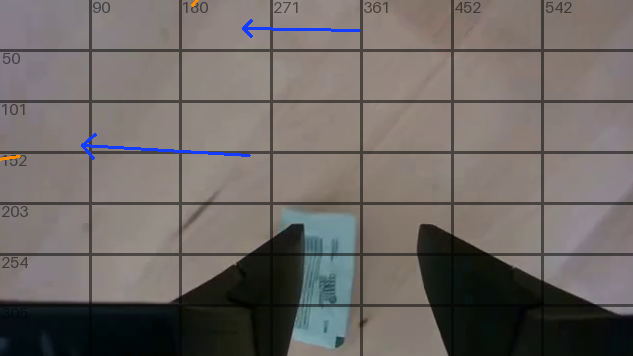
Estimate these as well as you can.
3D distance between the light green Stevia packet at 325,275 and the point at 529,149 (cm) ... 10.8
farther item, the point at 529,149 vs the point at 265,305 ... point at 529,149
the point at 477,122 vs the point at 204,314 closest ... point at 204,314
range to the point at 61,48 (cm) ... 15.2
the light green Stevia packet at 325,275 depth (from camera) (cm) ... 14.5
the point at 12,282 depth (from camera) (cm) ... 15.3
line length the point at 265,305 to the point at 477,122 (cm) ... 12.6
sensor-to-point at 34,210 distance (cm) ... 15.3
